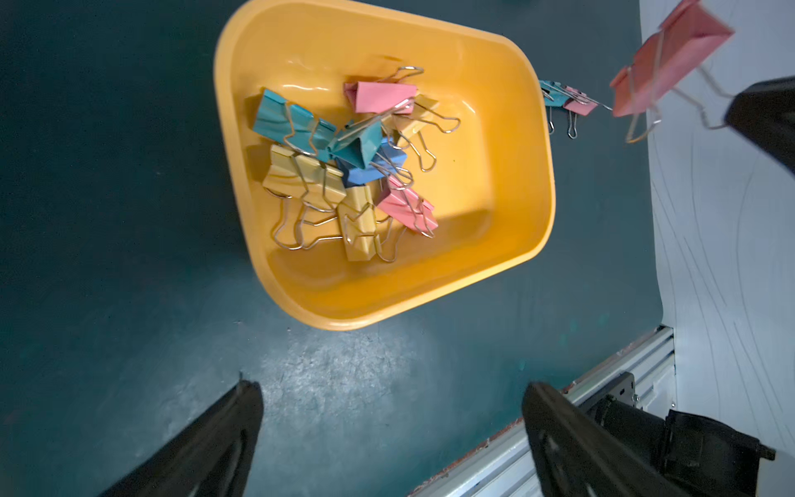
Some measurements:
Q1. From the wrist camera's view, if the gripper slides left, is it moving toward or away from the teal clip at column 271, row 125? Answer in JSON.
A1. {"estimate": "toward"}

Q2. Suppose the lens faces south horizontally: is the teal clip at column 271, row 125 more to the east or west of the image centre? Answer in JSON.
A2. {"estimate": "east"}

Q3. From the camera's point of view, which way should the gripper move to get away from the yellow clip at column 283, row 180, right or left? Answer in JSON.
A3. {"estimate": "right"}

